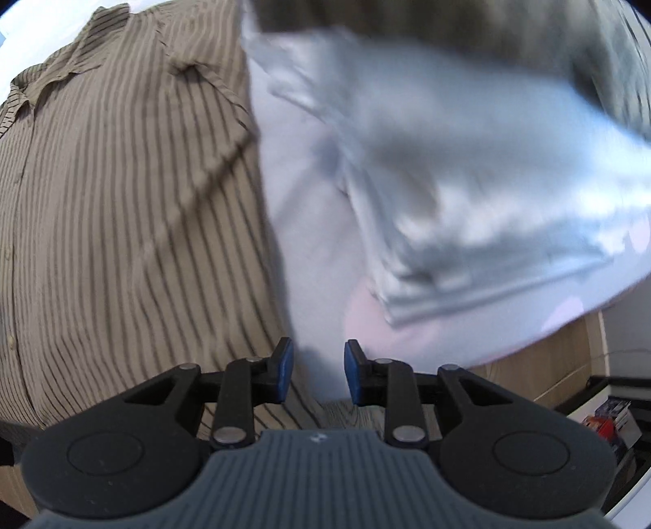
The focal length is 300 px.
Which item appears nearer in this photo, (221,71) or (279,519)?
(279,519)

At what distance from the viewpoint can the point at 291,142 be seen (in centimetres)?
20.0

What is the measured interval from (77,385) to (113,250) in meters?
0.11

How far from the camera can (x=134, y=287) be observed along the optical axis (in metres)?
0.17

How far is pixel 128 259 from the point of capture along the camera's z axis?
0.577 feet

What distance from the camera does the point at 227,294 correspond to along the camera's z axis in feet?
0.57

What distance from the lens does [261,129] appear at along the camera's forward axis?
0.21 meters

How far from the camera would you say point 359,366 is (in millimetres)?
95

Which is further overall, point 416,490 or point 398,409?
point 398,409

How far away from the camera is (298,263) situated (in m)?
0.18

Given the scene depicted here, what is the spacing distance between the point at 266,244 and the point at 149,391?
0.12m

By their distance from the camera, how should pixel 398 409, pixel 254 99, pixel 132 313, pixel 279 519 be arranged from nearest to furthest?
pixel 279 519, pixel 398 409, pixel 132 313, pixel 254 99

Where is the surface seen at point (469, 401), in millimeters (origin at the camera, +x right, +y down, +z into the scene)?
(36, 34, 63)

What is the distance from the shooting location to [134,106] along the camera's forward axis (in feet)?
0.69

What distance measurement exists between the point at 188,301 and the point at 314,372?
0.09 metres

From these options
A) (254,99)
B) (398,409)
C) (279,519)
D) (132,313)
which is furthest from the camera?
(254,99)

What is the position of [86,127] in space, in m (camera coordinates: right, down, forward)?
(-0.236, -0.138, 0.206)

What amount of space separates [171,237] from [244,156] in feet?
0.25

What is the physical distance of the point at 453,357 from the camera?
15.6cm

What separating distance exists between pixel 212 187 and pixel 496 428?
20.1 centimetres

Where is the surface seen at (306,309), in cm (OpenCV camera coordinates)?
(-1.0, 2.5, 17.2)

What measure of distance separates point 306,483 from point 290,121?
221 mm
